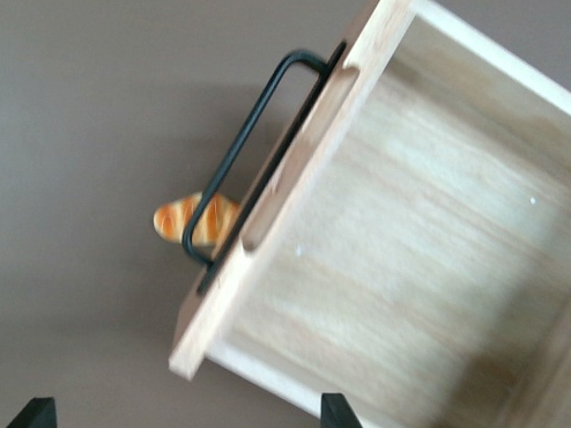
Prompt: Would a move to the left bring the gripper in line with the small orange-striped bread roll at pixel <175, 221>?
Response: Yes.

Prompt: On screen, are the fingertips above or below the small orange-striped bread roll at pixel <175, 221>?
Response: Below.

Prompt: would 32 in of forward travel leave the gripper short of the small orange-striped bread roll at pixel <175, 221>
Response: No.

